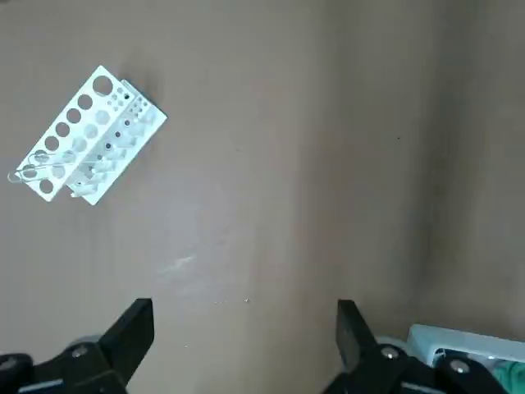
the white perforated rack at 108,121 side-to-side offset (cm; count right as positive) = -23.6
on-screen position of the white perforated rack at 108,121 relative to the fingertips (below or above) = above
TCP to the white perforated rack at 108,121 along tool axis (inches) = 13.6
